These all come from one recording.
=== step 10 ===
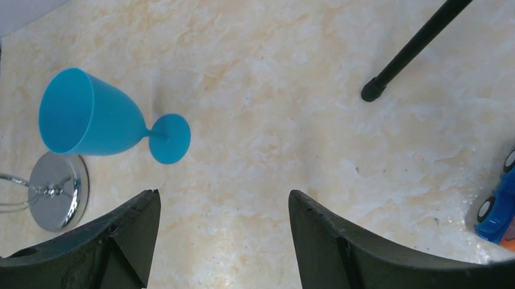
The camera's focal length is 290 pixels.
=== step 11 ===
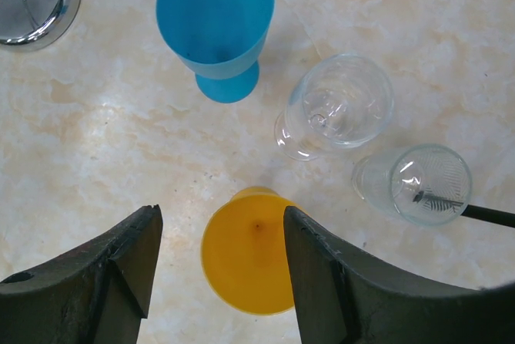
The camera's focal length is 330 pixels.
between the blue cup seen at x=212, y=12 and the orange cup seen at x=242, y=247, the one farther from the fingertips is the blue cup.
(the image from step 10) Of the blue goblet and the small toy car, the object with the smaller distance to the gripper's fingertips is the blue goblet.
